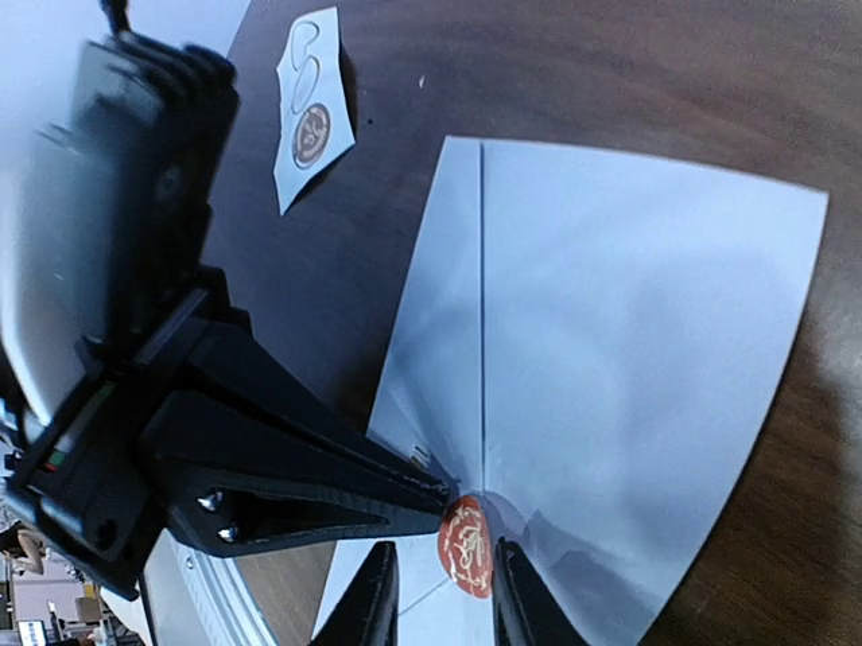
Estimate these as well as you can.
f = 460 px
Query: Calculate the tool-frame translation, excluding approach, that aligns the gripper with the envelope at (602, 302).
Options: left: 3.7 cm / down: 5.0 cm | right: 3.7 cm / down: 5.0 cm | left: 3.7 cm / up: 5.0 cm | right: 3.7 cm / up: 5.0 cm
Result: right: 3.7 cm / up: 5.0 cm
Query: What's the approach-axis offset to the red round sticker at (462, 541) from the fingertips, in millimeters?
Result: 22 mm
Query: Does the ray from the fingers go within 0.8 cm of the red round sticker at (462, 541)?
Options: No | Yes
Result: No
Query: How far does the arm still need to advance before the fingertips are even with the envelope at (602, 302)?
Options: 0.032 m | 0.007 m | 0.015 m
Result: 0.032 m
